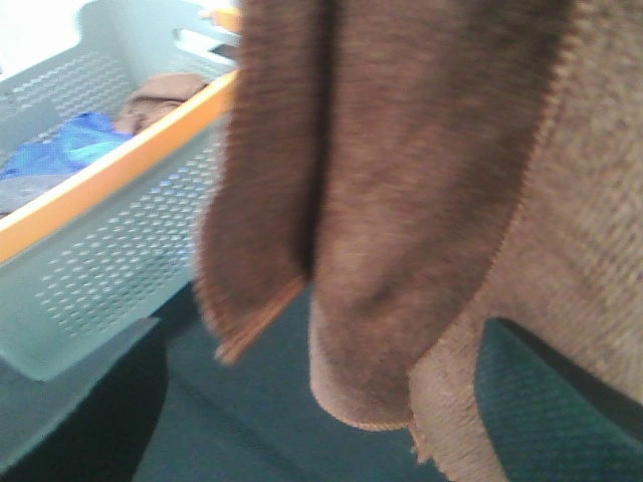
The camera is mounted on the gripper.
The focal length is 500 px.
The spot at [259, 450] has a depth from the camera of 389 mm.
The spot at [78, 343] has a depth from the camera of 421 mm.
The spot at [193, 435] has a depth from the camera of 399 mm.
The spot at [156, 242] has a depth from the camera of 434 mm.
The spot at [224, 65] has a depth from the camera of 551 mm.
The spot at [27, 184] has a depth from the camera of 499 mm.
